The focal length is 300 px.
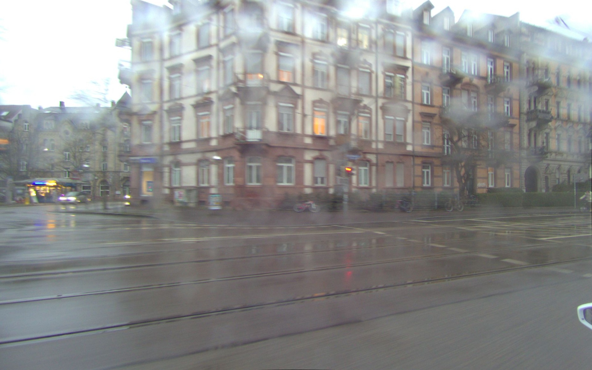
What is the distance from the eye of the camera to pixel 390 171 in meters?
26.3

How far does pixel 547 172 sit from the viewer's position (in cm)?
3515

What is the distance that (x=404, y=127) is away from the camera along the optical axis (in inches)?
1049

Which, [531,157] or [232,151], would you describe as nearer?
[232,151]

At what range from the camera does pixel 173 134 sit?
26.8m

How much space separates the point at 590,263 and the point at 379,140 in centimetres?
2016

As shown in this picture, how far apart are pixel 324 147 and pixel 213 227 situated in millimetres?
10269

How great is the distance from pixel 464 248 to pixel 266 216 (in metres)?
11.4

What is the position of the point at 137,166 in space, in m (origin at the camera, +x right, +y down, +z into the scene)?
(-14.54, -1.78, 27.51)

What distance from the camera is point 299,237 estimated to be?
970cm

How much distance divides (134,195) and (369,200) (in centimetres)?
2075

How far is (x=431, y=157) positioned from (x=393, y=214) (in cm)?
1258

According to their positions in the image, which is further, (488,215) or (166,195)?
(166,195)

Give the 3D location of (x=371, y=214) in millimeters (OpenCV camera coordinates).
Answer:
(4417, 1589, 18431)

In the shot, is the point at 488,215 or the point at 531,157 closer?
the point at 488,215

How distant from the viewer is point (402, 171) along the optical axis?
26693mm

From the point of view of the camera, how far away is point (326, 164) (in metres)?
23.9

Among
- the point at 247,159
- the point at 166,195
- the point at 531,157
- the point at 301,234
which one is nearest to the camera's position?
the point at 301,234

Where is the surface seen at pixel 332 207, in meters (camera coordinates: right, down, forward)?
(2.31, 1.31, 20.65)

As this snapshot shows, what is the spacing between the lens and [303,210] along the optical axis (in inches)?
819

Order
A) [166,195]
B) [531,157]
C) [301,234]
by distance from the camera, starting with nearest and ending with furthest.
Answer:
[301,234] < [166,195] < [531,157]

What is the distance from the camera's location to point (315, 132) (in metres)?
23.6

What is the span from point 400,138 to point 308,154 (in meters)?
9.04
